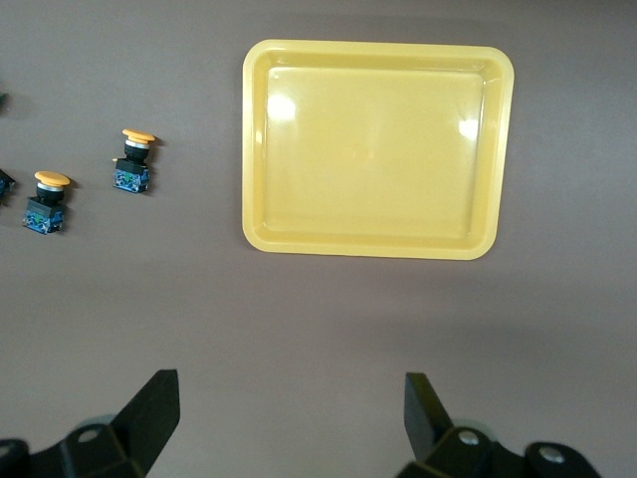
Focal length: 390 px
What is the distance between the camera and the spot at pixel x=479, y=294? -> About 54.4 cm.
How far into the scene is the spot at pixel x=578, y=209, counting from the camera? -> About 52.0 cm.
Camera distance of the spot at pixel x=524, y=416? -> About 57.4 cm.
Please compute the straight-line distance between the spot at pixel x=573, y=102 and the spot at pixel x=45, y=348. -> About 82.6 cm.
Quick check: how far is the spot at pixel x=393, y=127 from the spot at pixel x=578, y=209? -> About 27.7 cm.
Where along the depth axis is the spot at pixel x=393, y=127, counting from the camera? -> About 50.8 cm.
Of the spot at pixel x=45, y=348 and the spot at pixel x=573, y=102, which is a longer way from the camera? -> The spot at pixel x=45, y=348.
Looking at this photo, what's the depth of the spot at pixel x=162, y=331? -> About 56.8 cm.
